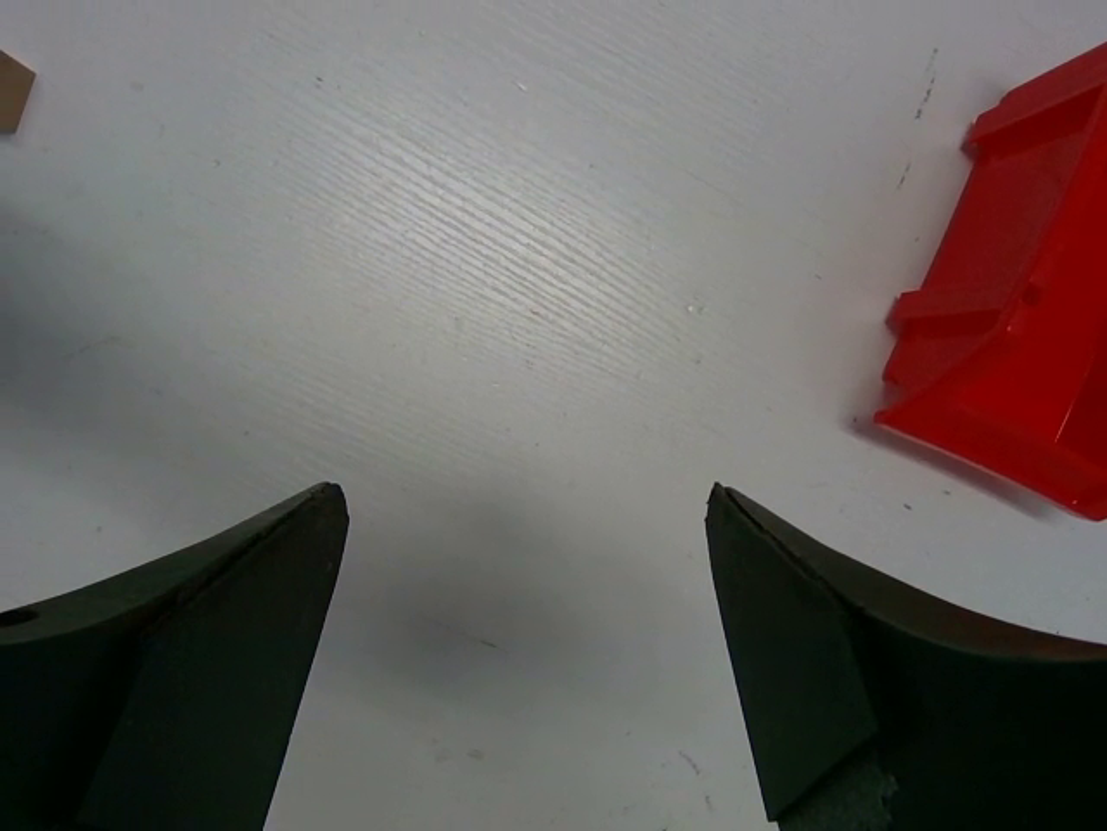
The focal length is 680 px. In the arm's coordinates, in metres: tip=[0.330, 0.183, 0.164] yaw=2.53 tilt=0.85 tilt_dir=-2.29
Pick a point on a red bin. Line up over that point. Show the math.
Red bin: pixel (1024, 333)
Going straight down, the gripper lands at: (498, 447)
Offset right in the picture: about 0.185 m
Offset up in the picture: about 0.047 m
Picture right, in the arm's axes = (cos(yaw), sin(yaw)) = (cos(2.53), sin(2.53)) = (-0.819, 0.574)
Picture up, in the arm's axes = (-sin(yaw), cos(yaw)) = (-0.574, -0.819)
Move = offset right * picture right + offset up * picture up = 0.185 * (-0.819, 0.574) + 0.047 * (-0.574, -0.819) = (-0.178, 0.068) m
New position = tip + move = (0.330, 0.183) + (-0.178, 0.068) = (0.152, 0.251) m
Distance to move = sqrt((-0.178)^2 + 0.068^2) = 0.191 m
Lined up already (within 0.02 m)? 0.191 >= 0.02, so no
